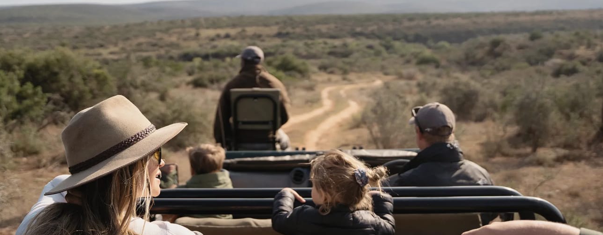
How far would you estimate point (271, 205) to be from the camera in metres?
2.24

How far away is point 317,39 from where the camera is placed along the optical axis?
59.3 m

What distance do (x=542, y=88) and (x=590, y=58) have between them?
56.9 ft

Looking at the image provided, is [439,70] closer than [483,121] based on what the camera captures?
No

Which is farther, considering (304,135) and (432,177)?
(304,135)

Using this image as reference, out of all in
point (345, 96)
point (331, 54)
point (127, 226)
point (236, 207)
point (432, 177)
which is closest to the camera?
point (127, 226)

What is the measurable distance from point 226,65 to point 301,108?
37.2ft

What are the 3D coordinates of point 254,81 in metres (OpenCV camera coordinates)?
(-0.58, -0.44, 6.10)

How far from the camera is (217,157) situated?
3.44 m

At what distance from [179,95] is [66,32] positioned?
61.5 m

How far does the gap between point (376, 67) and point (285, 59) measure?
21.7ft

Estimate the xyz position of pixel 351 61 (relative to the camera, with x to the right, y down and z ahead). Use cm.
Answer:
(349, -390, 3407)

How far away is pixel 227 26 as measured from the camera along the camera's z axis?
77.5 m

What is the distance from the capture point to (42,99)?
9.45 meters

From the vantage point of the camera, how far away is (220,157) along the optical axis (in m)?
3.47

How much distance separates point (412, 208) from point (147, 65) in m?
21.6

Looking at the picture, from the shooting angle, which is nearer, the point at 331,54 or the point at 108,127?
the point at 108,127

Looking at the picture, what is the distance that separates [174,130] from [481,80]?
1893 centimetres

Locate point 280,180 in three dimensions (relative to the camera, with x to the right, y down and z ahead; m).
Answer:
(-0.16, 0.47, 3.70)

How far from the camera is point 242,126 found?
5790 millimetres

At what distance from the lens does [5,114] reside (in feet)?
26.5

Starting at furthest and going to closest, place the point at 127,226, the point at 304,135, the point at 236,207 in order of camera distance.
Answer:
the point at 304,135, the point at 236,207, the point at 127,226

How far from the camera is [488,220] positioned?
2969 millimetres
